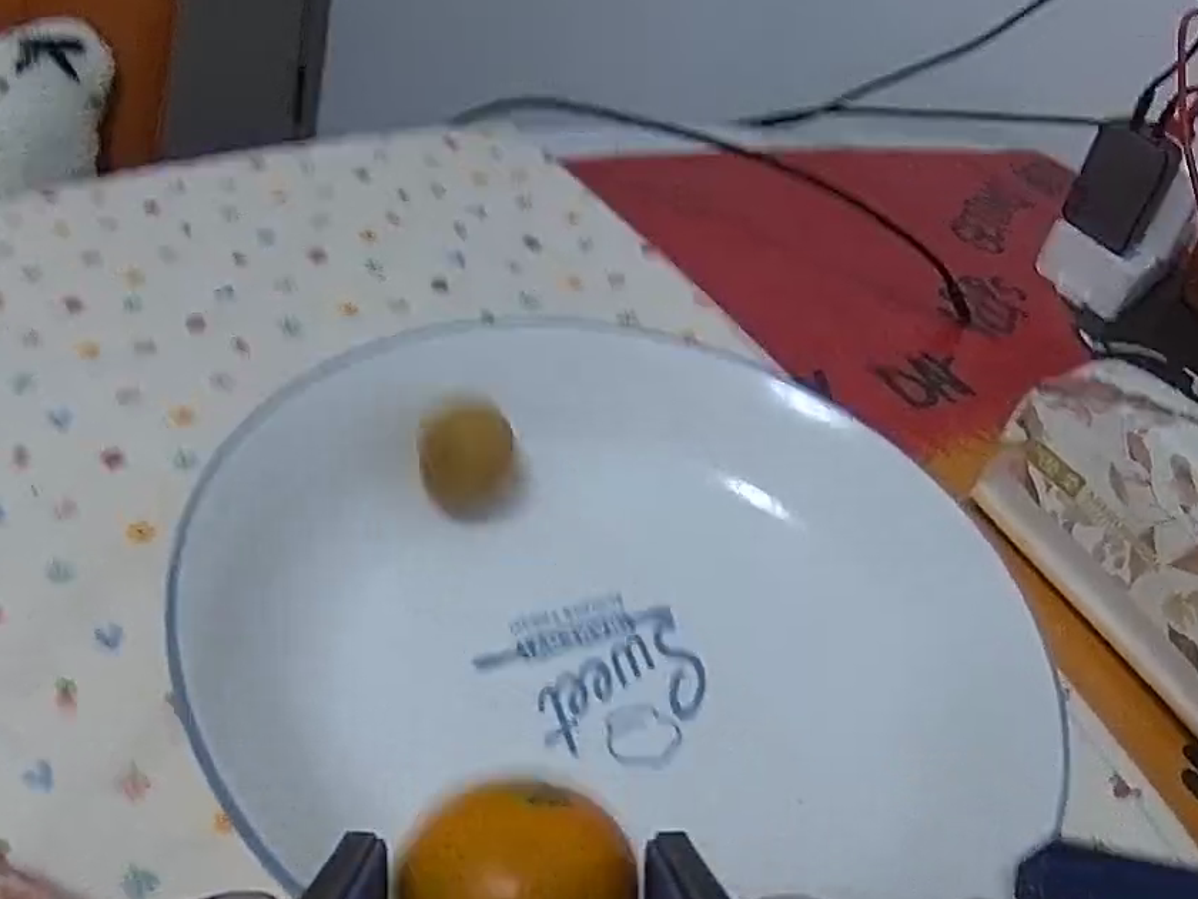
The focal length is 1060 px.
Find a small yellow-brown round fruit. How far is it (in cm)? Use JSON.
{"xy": [464, 457], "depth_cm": 27.2}
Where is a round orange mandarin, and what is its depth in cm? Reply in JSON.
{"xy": [518, 891], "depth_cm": 13.9}
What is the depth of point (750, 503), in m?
0.29
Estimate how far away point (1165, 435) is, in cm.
28.1
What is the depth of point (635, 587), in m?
0.28
